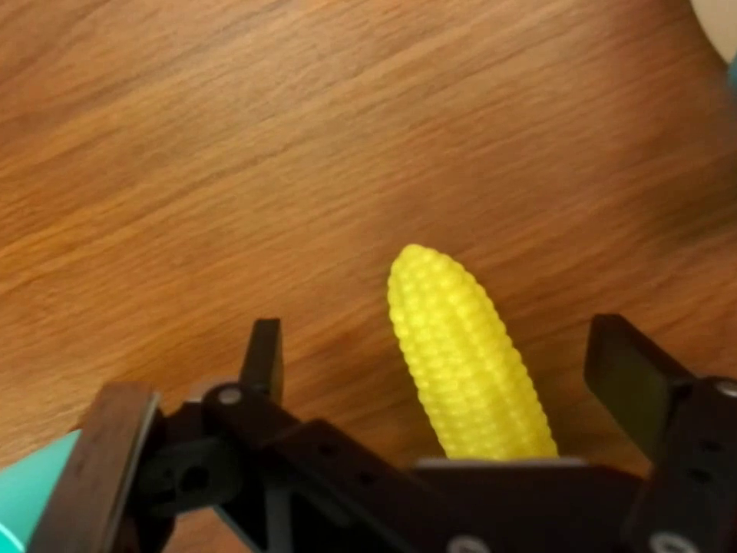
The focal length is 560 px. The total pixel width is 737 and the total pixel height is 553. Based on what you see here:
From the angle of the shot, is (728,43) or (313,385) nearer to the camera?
(728,43)

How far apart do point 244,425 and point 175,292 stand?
11.3cm

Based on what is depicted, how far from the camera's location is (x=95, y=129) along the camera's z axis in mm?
198

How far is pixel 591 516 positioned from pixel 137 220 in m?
0.174

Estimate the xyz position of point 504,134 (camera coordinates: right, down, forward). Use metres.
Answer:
(0.044, -0.046, 0.184)

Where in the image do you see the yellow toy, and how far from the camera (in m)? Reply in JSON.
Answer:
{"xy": [471, 368], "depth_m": 0.161}

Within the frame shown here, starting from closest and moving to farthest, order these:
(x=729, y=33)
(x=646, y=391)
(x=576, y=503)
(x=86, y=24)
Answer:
1. (x=576, y=503)
2. (x=646, y=391)
3. (x=729, y=33)
4. (x=86, y=24)

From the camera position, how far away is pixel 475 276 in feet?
0.628

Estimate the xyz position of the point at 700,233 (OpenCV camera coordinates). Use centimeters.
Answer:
(10.3, -1.3, 18.2)

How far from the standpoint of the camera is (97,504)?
8.3 cm

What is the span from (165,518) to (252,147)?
12.5 cm

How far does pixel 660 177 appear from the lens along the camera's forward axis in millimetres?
181

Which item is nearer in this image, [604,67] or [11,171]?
[604,67]

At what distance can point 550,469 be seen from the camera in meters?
0.098

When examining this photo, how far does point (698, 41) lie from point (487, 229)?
0.082m

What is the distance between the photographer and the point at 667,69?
17.6 centimetres

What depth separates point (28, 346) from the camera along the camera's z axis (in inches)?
8.41

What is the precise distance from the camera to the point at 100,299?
207 mm
